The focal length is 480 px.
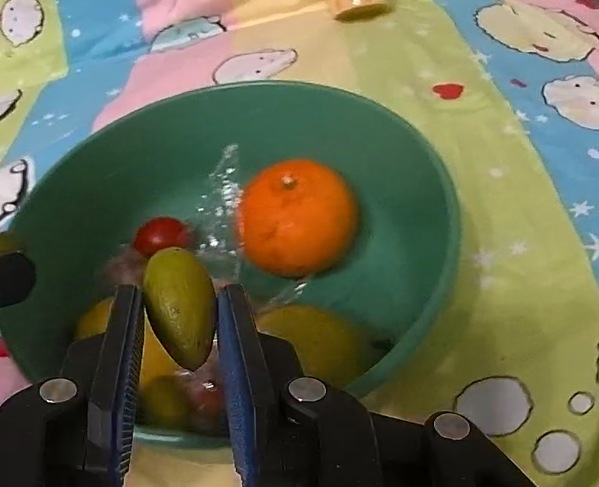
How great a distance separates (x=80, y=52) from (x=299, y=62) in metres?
0.33

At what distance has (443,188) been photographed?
0.19m

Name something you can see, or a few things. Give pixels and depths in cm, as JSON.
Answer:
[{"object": "similar green fruit", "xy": [180, 318], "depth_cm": 11.0}]

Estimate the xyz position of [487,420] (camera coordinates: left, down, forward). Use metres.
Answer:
(-0.088, 0.080, 0.196)

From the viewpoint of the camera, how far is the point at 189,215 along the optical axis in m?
0.29

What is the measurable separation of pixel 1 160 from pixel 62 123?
0.08 metres

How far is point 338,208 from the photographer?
243 millimetres

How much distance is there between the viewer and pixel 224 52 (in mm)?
464

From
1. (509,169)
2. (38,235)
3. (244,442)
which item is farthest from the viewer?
(509,169)

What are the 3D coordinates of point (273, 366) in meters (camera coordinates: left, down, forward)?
(0.004, 0.025, 0.094)

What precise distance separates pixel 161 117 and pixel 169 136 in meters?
0.01

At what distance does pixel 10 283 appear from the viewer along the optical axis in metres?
0.14

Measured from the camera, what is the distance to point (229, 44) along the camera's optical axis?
1.563ft

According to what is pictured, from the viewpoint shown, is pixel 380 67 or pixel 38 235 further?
pixel 380 67

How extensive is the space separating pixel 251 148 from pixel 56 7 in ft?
1.50

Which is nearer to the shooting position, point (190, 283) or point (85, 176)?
point (190, 283)

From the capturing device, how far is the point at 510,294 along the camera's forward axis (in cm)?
24.1

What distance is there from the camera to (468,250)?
0.27m
